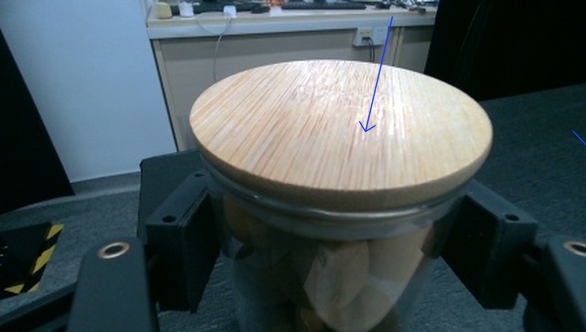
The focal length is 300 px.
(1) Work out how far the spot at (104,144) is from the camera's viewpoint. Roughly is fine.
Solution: 1.4 m
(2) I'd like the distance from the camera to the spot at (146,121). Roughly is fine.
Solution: 1.4 m
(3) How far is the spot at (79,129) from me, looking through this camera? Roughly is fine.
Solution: 1.3 m
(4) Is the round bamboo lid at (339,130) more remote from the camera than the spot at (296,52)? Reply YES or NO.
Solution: NO
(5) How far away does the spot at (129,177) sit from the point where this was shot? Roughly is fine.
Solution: 1.5 m
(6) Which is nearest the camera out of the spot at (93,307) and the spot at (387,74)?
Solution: The spot at (93,307)
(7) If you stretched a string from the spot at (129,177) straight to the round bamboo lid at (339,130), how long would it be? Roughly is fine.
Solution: 1.7 m
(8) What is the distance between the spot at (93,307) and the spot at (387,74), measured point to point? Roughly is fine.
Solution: 0.1 m
